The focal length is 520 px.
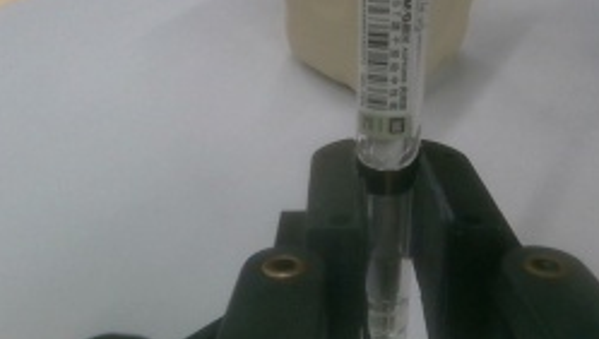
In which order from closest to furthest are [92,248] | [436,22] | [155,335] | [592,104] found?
[155,335] → [92,248] → [436,22] → [592,104]

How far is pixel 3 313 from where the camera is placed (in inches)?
8.00

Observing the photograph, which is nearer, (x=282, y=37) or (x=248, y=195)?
(x=248, y=195)

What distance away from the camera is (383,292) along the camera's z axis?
0.333 feet

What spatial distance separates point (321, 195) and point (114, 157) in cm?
19.3

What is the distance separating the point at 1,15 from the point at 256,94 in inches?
7.15

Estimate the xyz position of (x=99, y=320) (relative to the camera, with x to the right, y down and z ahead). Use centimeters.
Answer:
(-7.3, 5.6, 20.0)

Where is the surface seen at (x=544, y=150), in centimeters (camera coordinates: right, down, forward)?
(11.9, -0.9, 24.5)

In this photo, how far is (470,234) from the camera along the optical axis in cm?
7.2

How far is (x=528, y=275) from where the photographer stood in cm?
6.5

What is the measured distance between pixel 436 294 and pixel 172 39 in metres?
0.27

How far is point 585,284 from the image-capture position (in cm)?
6.3

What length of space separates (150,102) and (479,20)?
20.4cm

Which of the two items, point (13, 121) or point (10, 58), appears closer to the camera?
point (13, 121)

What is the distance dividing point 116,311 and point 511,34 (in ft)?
0.86

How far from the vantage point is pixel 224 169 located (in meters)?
0.24

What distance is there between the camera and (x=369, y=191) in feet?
0.29

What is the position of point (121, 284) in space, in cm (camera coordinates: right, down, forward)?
(-6.9, 4.5, 20.9)

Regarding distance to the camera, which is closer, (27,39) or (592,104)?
(592,104)

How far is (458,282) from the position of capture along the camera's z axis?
74 millimetres

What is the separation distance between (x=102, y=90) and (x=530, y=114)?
22.6 cm

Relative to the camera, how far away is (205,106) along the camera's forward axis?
274 millimetres

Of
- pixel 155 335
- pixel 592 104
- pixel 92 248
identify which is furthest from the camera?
pixel 592 104
